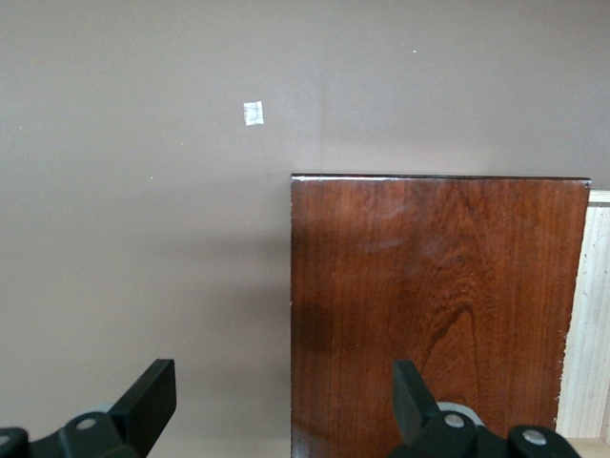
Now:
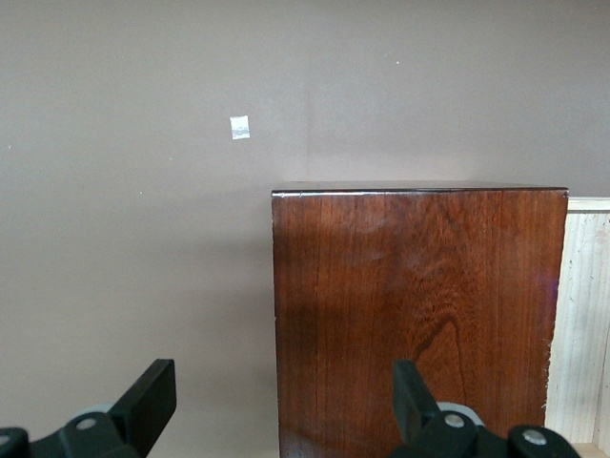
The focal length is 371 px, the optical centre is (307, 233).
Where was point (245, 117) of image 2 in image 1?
[259, 103]
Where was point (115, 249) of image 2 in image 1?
[125, 234]
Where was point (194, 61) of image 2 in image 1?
[209, 45]
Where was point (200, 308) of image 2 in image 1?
[209, 295]
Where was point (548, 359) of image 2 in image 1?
[563, 351]
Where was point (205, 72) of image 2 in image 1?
[220, 57]
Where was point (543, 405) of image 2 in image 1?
[557, 397]
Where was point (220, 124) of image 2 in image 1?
[233, 110]
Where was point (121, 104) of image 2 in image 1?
[134, 87]
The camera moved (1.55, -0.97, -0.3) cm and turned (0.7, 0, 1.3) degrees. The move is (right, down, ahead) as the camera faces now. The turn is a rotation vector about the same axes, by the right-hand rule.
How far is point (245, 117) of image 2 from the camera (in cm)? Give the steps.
Same point in image 1: (259, 103)
Lens distortion: small
With the camera's turn undone = (259, 103) rotated by (-0.7, 0, -1.3) degrees = (256, 109)
Shift in x = 256 - 245 = 11 px
Pixels from centre = 256 - 307 = -51 px
Depth = (focal length * move right - pixels from centre * move ahead) / shift = (371 * 1.55 - (-51) * (-0.3)) / 11 = (575.05 - 15.3) / 11 = 559.75 / 11 = 50.9 cm
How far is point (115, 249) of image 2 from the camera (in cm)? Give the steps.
Same point in image 1: (125, 234)
Lens distortion: small
With the camera's turn undone = (125, 234) rotated by (-0.7, 0, -1.3) degrees = (125, 243)
Shift in x = 125 - 115 = 10 px
Pixels from centre = 125 - 307 = -182 px
Depth = (focal length * move right - pixels from centre * move ahead) / shift = (371 * 1.55 - (-182) * (-0.3)) / 10 = (575.05 - 54.6) / 10 = 520.45 / 10 = 52.0 cm
